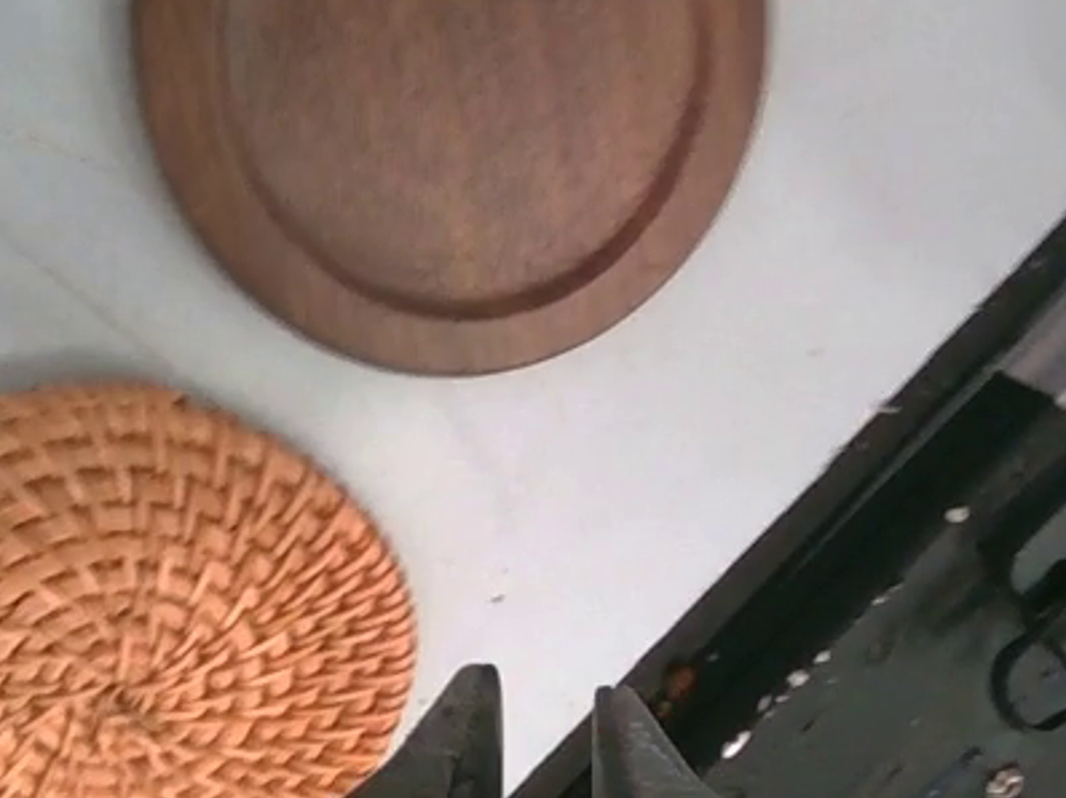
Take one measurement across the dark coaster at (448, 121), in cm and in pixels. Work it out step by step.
Actual size ≈ 8.6 cm
Edge pixels: (151, 147), (748, 147)
Size in pixels = 748 − 151 = 597 px
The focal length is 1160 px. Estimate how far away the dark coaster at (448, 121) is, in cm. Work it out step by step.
Depth = focal length × actual size / size in pixels = 1160 × 8.6 / 597 = 16.7 cm
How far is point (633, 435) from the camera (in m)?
0.202
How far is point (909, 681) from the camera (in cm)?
26.0
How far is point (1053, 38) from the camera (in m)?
0.195
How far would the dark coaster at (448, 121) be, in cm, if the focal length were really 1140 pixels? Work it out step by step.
Depth = focal length × actual size / size in pixels = 1140 × 8.6 / 597 = 16.4 cm
